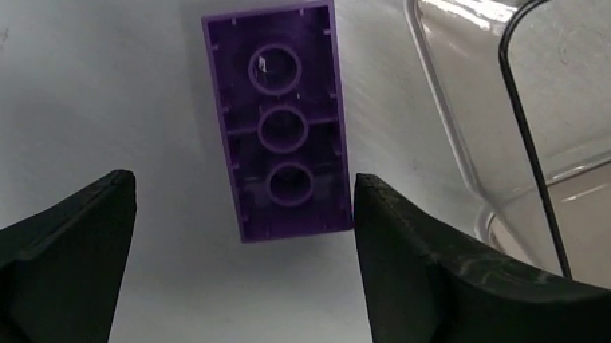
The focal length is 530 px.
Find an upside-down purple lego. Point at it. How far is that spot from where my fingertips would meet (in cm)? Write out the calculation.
Where the fingertips would meet: at (241, 185), depth ≈ 14.9 cm
Upside-down purple lego: at (278, 121), depth ≈ 14.0 cm
Ahead = object depth - fingertip depth = 14.0 - 14.9 = -0.9 cm
Right of the fingertips ≈ 1.0 cm
Down from the fingertips ≈ -1.8 cm
Total distance = sqrt(ahead^2 + right^2 + down^2) = sqrt((-0.9)^2 + 1.0^2 + (-1.8)^2) = 2.2 cm
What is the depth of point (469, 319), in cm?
6.5
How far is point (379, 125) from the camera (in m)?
0.160
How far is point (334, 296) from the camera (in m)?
0.183
